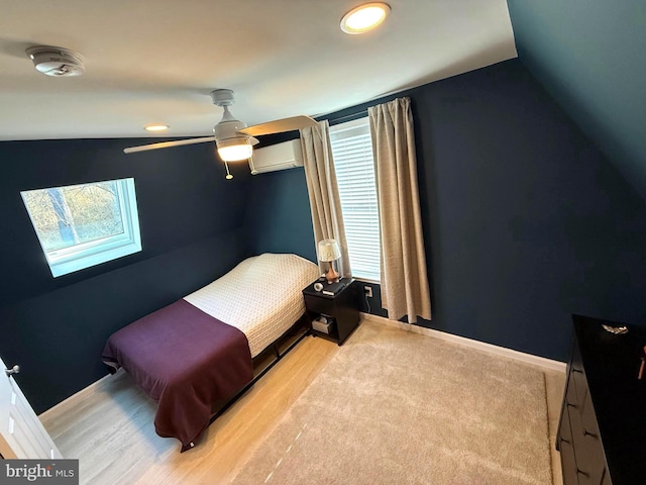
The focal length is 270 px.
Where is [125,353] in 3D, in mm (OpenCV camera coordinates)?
(-1667, 934, 2301)

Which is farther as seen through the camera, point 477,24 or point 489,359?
point 489,359

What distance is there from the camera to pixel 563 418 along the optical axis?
151 centimetres

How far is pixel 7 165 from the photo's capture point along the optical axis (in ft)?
6.07

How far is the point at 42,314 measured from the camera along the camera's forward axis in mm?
2373

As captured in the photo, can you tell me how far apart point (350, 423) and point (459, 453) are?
2.30 ft

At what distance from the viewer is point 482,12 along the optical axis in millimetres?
1031

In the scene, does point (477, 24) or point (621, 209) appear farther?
point (621, 209)

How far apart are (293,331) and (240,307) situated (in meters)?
0.76

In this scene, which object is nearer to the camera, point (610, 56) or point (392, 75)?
point (610, 56)

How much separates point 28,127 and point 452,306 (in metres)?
3.29

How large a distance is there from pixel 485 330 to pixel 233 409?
224cm

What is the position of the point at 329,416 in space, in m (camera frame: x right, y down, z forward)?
(0.05, 1.29, 2.02)

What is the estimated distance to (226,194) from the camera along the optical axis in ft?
11.0

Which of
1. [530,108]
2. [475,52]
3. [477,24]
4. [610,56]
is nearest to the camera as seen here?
[610,56]

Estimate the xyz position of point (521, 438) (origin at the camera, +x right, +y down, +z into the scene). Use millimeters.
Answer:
(1235, 1216, 1695)

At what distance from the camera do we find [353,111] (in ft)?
8.22

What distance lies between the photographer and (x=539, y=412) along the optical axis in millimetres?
1833

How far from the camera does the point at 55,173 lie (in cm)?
206

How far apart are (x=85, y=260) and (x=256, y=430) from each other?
7.39 ft

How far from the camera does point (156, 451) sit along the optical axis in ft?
6.48

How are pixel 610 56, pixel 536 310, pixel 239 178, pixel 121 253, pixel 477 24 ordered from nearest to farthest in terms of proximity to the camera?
1. pixel 610 56
2. pixel 477 24
3. pixel 536 310
4. pixel 121 253
5. pixel 239 178

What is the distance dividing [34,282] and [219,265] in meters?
1.73
